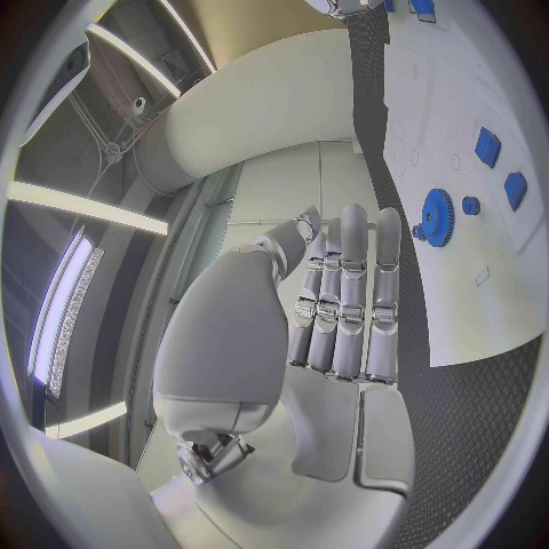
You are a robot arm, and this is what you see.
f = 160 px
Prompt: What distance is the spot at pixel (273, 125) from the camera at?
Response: 1108 millimetres

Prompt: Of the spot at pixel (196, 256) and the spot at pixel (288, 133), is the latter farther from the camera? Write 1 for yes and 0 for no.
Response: 0

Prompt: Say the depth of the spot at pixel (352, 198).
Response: 1167 millimetres

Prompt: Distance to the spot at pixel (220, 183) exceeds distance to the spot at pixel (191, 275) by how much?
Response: 435 millimetres

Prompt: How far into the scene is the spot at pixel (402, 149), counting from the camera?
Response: 196 millimetres

